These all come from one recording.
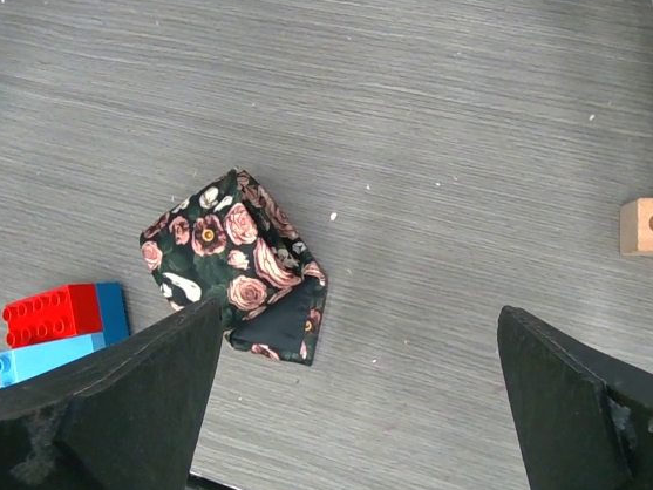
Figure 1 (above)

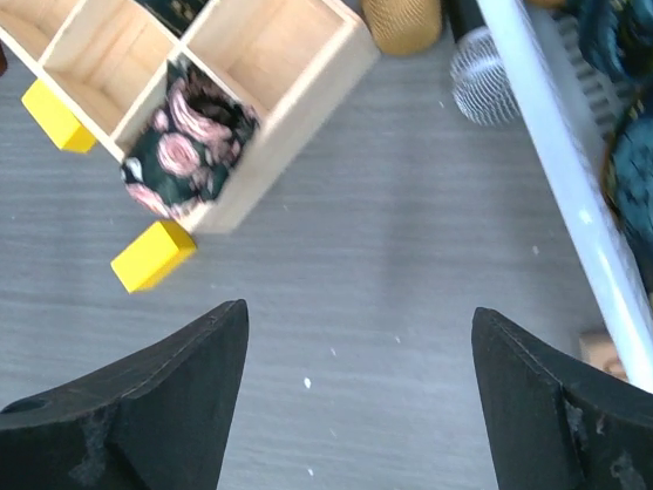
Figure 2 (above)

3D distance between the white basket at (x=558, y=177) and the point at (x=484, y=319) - 3.9 inches.
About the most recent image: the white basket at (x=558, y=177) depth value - 8.0 inches.
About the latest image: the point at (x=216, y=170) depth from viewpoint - 11.1 inches.
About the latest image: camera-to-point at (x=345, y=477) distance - 13.4 inches.
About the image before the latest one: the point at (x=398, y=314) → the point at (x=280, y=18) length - 8.6 inches.
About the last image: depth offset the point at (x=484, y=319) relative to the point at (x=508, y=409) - 1.0 inches.
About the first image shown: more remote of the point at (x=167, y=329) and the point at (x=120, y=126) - The point at (x=120, y=126).
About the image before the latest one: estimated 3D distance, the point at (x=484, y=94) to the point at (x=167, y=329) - 10.6 inches.
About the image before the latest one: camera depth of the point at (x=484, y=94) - 12.6 inches.
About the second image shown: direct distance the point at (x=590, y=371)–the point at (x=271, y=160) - 10.4 inches.
